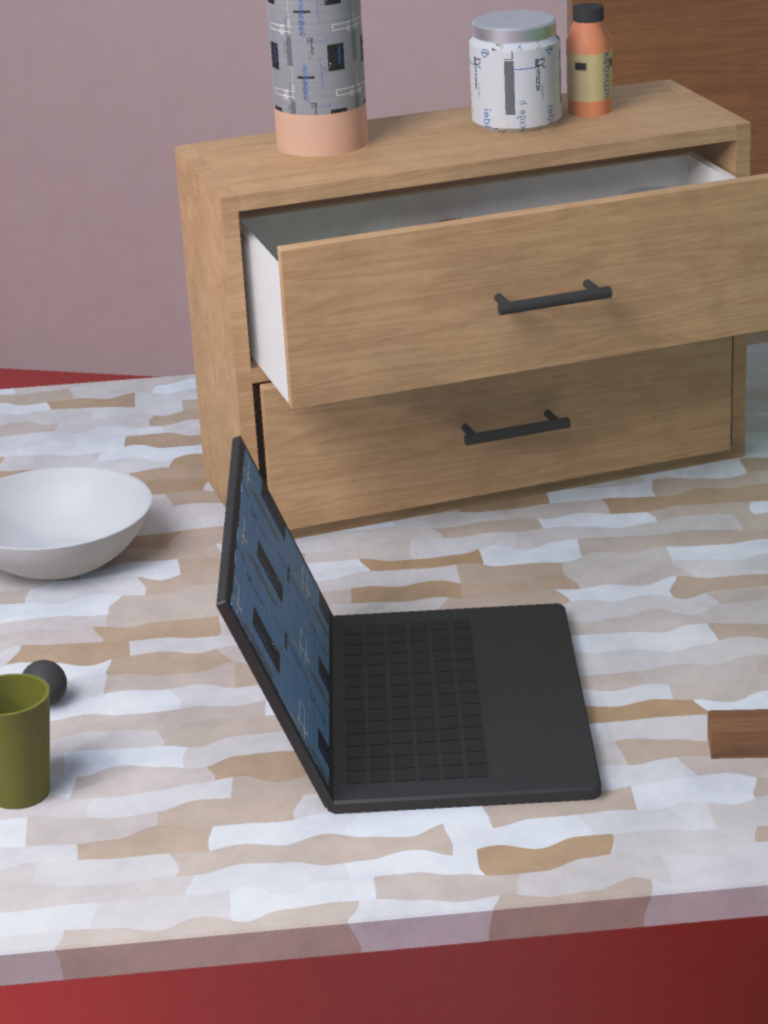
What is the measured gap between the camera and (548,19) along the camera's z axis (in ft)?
7.141

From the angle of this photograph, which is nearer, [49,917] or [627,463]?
[49,917]

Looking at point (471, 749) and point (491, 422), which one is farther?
point (491, 422)

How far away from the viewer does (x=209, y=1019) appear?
9.870 feet

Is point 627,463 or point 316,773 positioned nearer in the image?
point 316,773

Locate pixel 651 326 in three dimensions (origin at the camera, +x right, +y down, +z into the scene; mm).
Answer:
(246, -171, 2103)

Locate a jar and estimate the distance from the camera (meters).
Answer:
(515, 71), 2.163 meters

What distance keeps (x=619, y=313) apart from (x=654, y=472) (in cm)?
26.7

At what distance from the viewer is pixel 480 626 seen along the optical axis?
2000 millimetres

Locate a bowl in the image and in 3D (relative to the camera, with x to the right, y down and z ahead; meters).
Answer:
(68,519), at (-0.310, 0.007, 2.244)

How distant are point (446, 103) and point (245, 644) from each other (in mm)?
3149

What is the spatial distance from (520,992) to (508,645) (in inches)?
46.67

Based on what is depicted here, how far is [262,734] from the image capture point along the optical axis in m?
1.873

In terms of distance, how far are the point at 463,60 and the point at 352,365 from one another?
274.0cm

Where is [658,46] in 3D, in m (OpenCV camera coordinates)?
(0.390, -0.661, 3.239)

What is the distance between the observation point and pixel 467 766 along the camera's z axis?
178.7 cm

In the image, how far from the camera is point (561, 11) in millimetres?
4546

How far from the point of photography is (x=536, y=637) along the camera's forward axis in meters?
1.976

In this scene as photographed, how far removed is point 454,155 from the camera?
2.135m
